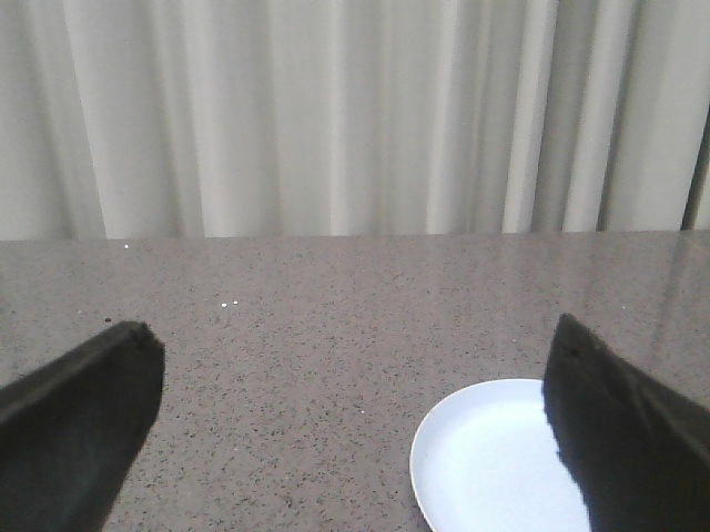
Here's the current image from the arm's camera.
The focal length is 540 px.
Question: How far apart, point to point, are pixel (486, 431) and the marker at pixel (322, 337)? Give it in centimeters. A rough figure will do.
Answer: not in frame

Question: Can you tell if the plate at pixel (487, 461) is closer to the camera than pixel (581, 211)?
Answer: yes

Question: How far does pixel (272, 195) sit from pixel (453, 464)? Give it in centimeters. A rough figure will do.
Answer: 47 cm

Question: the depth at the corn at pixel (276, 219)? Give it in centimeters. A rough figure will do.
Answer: corn not visible

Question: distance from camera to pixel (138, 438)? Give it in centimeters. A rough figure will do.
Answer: 9 cm

